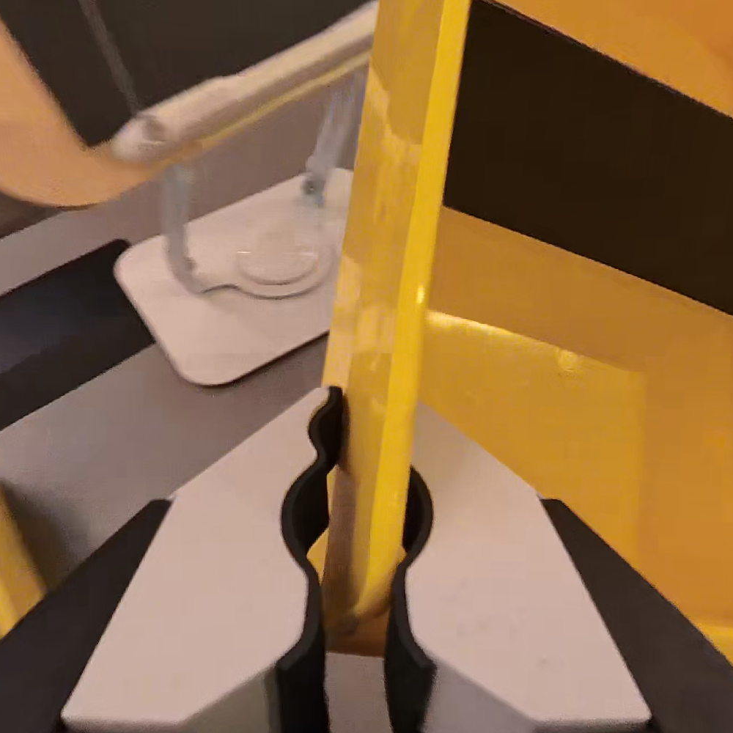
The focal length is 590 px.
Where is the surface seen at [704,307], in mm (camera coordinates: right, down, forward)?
(136, -21, 245)

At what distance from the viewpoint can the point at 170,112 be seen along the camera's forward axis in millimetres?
297

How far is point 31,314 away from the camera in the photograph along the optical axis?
0.46 meters

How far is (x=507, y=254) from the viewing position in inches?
8.52

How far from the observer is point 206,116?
1.007ft

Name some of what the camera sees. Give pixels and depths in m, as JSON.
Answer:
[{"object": "yellow bin", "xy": [684, 427], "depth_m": 0.228}, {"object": "grey table", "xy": [113, 450], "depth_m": 0.390}, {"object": "dark divider", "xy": [684, 168], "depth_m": 0.190}]

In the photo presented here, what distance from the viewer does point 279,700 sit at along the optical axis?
0.07 metres

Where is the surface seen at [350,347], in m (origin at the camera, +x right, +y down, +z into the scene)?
(-0.004, -0.003, 0.136)

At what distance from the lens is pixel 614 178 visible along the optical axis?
196mm

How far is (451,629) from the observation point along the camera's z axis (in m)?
0.07

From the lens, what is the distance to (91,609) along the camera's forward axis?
72 mm
